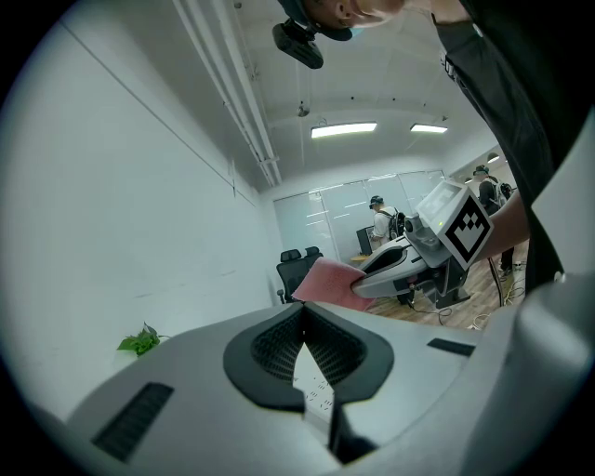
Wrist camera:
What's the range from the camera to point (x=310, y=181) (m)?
3.079 meters
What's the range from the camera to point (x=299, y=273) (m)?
2.175 meters
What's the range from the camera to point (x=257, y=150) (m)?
1.848 meters
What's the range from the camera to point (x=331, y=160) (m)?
3.108 meters
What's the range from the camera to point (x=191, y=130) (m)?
0.875 meters
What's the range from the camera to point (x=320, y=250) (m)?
2.988 meters
